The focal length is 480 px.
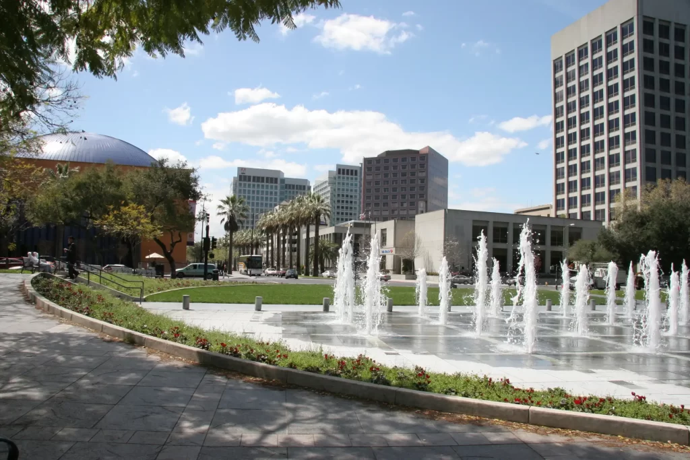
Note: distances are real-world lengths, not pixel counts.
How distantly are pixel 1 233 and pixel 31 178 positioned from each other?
35524mm

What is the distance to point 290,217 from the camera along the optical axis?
236ft

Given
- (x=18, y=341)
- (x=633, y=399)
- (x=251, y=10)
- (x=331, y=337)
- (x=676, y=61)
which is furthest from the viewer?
(x=676, y=61)

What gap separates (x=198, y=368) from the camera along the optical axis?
764 cm

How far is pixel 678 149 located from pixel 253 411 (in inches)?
3584

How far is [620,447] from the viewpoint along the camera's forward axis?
522 centimetres

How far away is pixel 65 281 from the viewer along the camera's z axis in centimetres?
1733

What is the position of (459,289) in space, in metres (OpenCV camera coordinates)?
(10.08, 5.20, 42.50)

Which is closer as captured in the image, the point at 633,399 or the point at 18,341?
the point at 633,399

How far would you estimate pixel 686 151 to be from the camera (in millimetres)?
78000

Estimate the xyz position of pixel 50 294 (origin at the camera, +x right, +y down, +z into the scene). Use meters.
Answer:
(-8.52, 1.87, 14.02)

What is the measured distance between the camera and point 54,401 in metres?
5.66

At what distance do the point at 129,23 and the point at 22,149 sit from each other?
14.6 meters

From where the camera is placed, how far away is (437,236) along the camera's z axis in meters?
69.1

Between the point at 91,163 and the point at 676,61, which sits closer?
the point at 91,163

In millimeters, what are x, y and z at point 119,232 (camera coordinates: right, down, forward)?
(-21587, 194, 46375)

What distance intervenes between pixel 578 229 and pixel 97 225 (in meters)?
66.7

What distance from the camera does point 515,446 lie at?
5070 millimetres

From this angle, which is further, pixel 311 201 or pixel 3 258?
pixel 311 201

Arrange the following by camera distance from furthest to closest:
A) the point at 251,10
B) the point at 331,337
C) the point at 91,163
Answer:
the point at 91,163
the point at 331,337
the point at 251,10

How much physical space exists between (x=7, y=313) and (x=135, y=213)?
3478cm

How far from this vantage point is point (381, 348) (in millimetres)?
11797

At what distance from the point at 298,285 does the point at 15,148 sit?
22.6m
